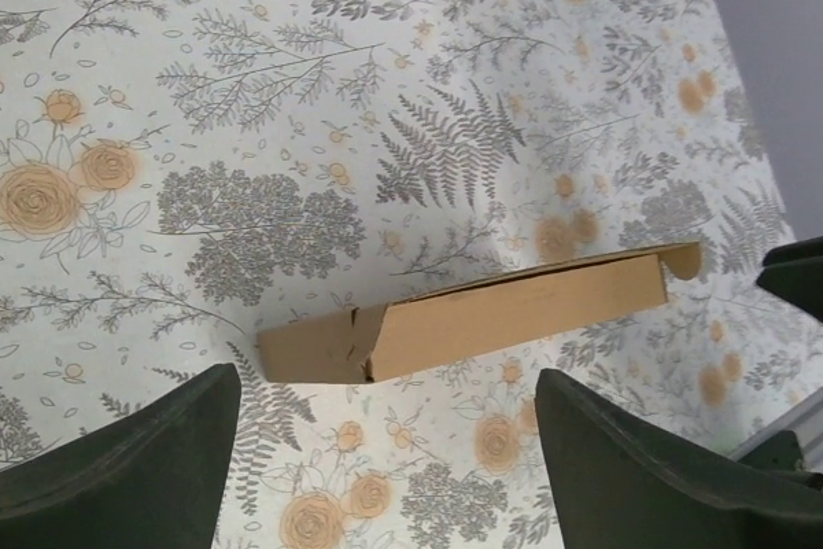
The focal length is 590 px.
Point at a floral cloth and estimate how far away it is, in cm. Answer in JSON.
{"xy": [151, 161], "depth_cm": 34.2}
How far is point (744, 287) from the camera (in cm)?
60.9
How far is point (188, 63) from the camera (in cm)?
36.3
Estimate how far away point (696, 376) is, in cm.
54.7
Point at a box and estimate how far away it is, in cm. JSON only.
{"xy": [361, 346], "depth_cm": 23.5}
